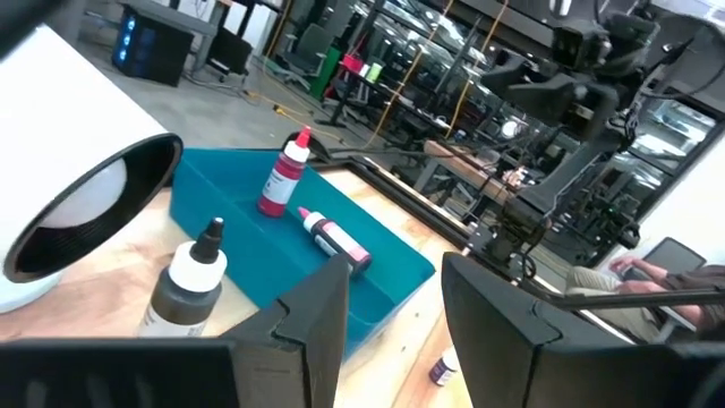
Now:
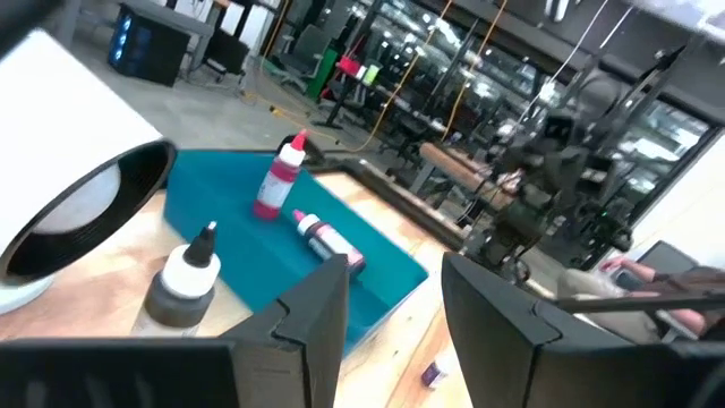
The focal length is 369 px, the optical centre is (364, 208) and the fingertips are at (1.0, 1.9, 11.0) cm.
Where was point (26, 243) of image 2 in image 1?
[34, 237]
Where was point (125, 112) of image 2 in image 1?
[130, 107]
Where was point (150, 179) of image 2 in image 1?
[156, 174]
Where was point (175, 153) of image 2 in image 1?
[180, 149]
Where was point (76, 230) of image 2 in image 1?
[84, 225]
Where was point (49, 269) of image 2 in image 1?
[56, 265]
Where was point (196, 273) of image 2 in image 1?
[203, 269]
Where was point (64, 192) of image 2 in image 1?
[71, 183]
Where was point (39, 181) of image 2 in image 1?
[46, 173]
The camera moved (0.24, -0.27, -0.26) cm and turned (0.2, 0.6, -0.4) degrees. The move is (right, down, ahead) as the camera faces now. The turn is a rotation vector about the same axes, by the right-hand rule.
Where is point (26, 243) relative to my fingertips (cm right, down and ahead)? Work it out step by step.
Same point in image 1: (34, 237)
Lens distortion: small
Without the rotation = (34, 237) rotated by (-0.2, -0.6, 0.4) degrees = (27, 236)
Shift in y = 236 - 243 = -7 px, too small to triangulate
Estimated depth ≈ 17.8 cm
Right of the camera ≈ -16.6 cm
Down from the camera ≈ 1.7 cm
From the fingertips = (right, down, depth) - fingertips = (-16.6, 1.7, 17.8) - (1.0, 1.9, 11.0) = (-17.6, -0.2, 6.8) cm
Between the fingers? no
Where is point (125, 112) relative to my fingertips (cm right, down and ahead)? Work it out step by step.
Same point in image 1: (130, 107)
Lens distortion: small
Without the rotation = (130, 107) rotated by (-0.2, -0.6, 0.4) degrees = (125, 106)
Shift in y = 106 - 112 = -6 px, too small to triangulate
Estimated depth ≈ 20.2 cm
Right of the camera ≈ -13.3 cm
Down from the camera ≈ -5.3 cm
From the fingertips = (right, down, depth) - fingertips = (-13.3, -5.3, 20.2) - (1.0, 1.9, 11.0) = (-14.3, -7.2, 9.2) cm
Between the fingers? no
